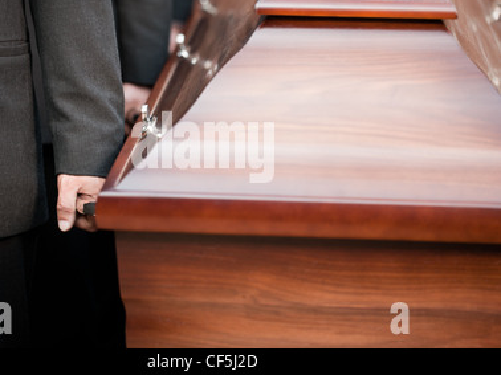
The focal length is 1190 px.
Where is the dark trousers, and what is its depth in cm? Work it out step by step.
Location: (76, 284)
Edges: (49, 146), (86, 347)
Apparent size = sqrt((86 - 49)^2 + (347 - 146)^2) = 204 px
Real size: about 43.0 cm
Distance = focal length * real size / apparent size = 1190 * 43.0 / 204 = 250.8 cm
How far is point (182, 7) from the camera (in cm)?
270.5
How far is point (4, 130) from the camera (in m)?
1.786
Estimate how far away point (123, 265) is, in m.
1.699
